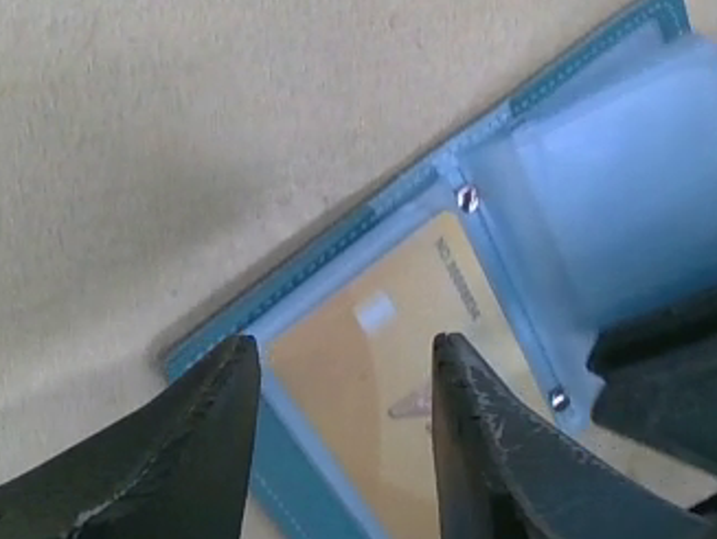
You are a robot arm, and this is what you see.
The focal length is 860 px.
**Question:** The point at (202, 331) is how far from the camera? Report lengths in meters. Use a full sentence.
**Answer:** The camera sees the point at (202, 331) at a depth of 0.184 m.

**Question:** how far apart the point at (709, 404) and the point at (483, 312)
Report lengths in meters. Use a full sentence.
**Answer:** As the crow flies, the point at (709, 404) to the point at (483, 312) is 0.058 m.

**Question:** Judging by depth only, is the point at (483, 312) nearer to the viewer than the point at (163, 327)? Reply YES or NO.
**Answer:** NO

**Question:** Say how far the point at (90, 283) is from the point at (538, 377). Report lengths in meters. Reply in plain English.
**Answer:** Straight-line distance, the point at (90, 283) to the point at (538, 377): 0.122 m.

